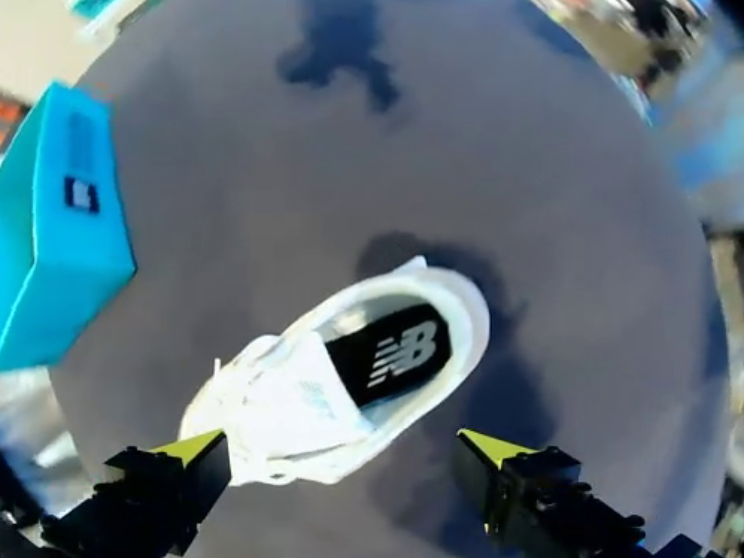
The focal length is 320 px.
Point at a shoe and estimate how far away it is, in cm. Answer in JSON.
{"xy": [313, 399], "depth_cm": 16.3}
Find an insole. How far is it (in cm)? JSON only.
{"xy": [391, 357], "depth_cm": 22.2}
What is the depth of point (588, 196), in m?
0.219
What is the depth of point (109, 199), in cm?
30.4
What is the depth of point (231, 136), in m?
0.289
